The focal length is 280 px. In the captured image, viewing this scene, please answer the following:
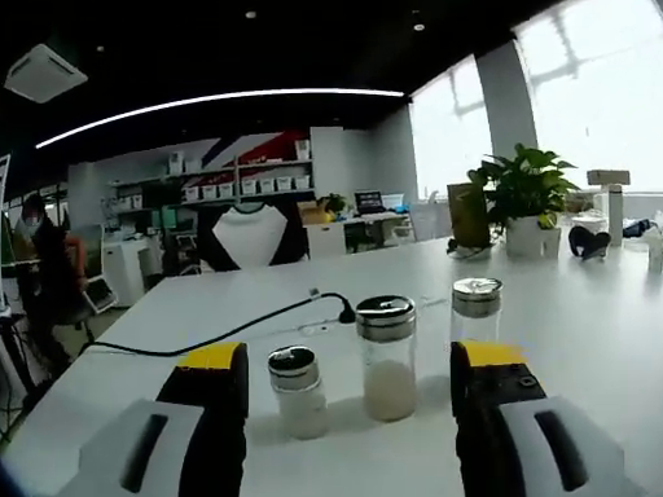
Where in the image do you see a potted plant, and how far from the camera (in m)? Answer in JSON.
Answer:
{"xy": [522, 192], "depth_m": 0.659}

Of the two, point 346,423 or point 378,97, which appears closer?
point 346,423

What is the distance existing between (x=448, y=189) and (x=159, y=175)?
5121mm

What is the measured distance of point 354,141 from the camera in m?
5.034

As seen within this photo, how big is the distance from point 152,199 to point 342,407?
3646mm

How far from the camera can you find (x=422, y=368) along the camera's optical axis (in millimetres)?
311

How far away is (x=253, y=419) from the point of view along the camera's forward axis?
244mm

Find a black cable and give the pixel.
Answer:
(238, 330)

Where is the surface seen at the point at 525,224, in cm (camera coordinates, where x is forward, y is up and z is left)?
(67.1, 6.1, -58.3)

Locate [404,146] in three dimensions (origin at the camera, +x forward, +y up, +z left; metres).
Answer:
(4.166, 1.674, -1.201)

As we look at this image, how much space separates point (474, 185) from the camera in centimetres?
84.5

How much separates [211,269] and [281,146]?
14.110 feet

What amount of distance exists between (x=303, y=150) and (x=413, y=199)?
219.6cm

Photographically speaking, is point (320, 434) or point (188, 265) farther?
point (188, 265)

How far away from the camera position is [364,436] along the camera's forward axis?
214 mm

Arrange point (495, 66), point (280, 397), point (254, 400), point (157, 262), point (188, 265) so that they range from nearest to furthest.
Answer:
point (280, 397) → point (254, 400) → point (495, 66) → point (157, 262) → point (188, 265)

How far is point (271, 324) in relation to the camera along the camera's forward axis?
1.640ft

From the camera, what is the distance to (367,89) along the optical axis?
11.213ft

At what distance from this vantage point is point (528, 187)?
638 mm
